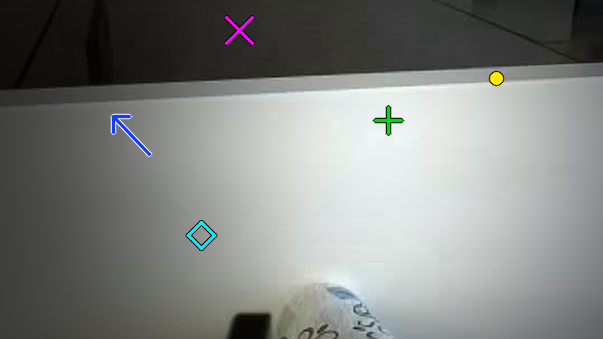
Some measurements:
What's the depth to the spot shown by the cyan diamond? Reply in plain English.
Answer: The camera's distance to the spot shown by the cyan diamond comes out to 51.5 centimetres.
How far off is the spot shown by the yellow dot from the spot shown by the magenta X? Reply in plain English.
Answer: distance from the spot shown by the magenta X to the spot shown by the yellow dot is roughly 37.2 centimetres
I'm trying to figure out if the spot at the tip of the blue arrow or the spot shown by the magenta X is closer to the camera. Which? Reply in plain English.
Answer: Out of the spot at the tip of the blue arrow and the spot shown by the magenta X, closest to the camera is the spot at the tip of the blue arrow.
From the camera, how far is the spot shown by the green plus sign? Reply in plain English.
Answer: The spot shown by the green plus sign lies at roughly 51.4 centimetres from the camera.
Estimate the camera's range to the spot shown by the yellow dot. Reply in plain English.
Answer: The depth of the spot shown by the yellow dot is 52.4 centimetres.
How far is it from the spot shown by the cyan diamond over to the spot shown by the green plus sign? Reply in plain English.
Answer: The spot shown by the cyan diamond and the spot shown by the green plus sign sit about 13.7 centimetres from each other.
